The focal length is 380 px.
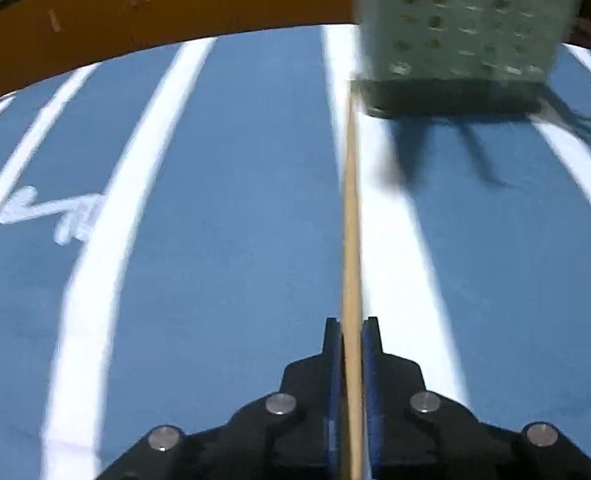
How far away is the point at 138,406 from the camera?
0.389 ft

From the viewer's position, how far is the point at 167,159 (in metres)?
0.20

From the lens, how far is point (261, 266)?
0.15 m

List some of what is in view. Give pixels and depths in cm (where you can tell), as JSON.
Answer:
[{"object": "wooden chopstick", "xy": [351, 218]}, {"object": "green perforated utensil holder", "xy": [470, 3], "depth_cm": 15.2}, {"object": "blue-and-white tabletop", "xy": [229, 218], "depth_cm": 17.0}]

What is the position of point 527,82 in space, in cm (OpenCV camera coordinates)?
(14.3, -10.1, 19.0)

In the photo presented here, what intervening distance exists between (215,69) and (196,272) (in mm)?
189

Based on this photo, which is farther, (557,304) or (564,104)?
(564,104)

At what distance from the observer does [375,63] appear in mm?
186

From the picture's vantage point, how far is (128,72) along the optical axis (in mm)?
295

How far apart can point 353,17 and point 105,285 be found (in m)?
1.34

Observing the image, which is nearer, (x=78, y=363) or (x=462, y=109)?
(x=78, y=363)

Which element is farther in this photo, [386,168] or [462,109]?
[462,109]

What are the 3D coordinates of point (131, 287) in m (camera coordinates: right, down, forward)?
(-0.071, 0.020, 0.151)

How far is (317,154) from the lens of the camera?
0.19m

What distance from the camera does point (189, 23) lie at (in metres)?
1.18

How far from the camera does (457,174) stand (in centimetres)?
17.3

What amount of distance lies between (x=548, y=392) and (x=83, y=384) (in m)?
0.17

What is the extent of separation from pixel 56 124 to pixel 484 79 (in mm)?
319
